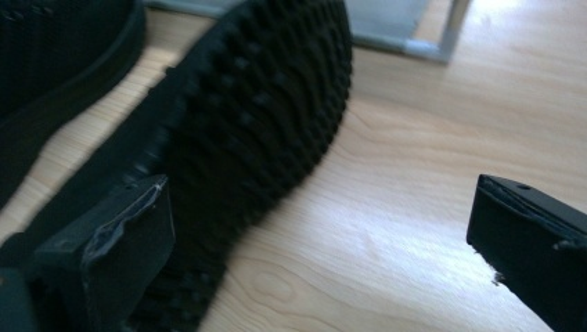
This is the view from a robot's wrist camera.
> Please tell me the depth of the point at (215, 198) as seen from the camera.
approx. 0.135 m
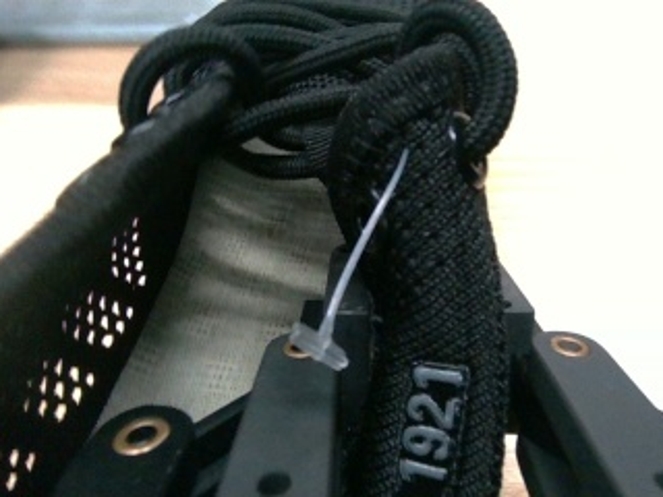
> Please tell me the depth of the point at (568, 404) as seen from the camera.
approx. 0.059 m
